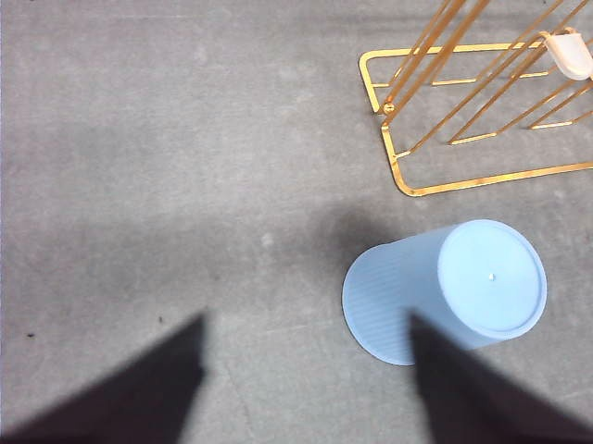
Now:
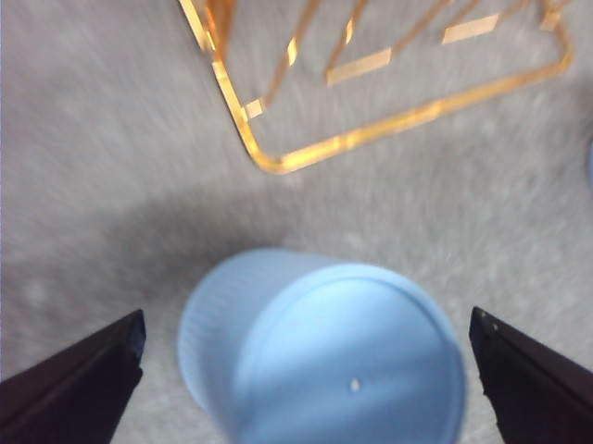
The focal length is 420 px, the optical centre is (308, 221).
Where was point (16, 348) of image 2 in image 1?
[253, 269]
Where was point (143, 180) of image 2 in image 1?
[332, 188]
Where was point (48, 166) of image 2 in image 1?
[283, 170]
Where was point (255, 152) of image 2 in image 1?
[399, 181]
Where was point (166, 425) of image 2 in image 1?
[329, 338]
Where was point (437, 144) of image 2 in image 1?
[521, 199]
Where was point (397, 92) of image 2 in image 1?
[496, 160]
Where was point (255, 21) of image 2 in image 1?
[408, 104]
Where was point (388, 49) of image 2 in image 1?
[493, 132]
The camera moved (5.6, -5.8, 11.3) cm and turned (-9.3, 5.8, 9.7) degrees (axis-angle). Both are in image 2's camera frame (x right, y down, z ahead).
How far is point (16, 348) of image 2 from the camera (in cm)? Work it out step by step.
Same point in image 1: (253, 269)
Lens distortion: small
Without the rotation = (253, 269) rotated by (9.3, -5.8, -9.7) degrees = (213, 213)
Shift in x = 213 - 16 = 197 px
Pixels from centre = 213 - 308 = -95 px
Depth = (focal length * move right - pixels from centre * move ahead) / shift = (420 * 5.6 - (-95) * 11.3) / 197 = (2352 - (-1073.5)) / 197 = 3425.5 / 197 = 17.4 cm
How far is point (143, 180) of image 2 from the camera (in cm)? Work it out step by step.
Same point in image 1: (332, 188)
Lens distortion: small
Without the rotation = (332, 188) rotated by (9.3, -5.8, -9.7) degrees = (278, 118)
Shift in x = 278 - 143 = 135 px
Pixels from centre = 278 - 308 = -30 px
Depth = (focal length * move right - pixels from centre * move ahead) / shift = (420 * 5.6 - (-30) * 11.3) / 135 = (2352 - (-339)) / 135 = 2691 / 135 = 19.9 cm
